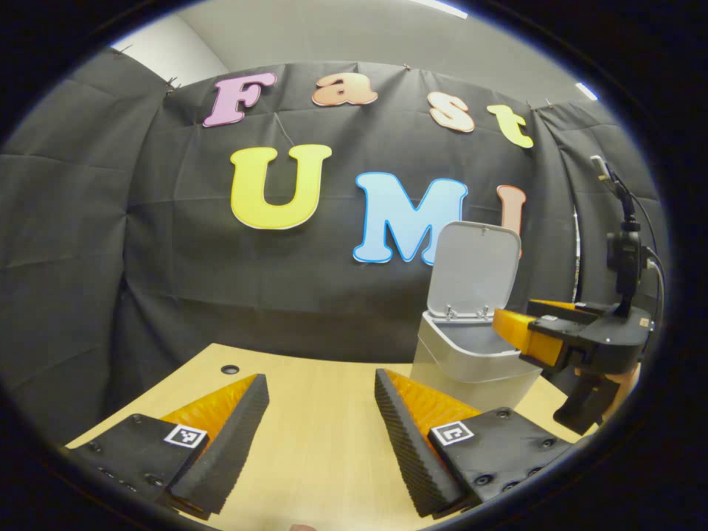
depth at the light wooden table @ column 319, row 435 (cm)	38
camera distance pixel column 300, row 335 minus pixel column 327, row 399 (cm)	23
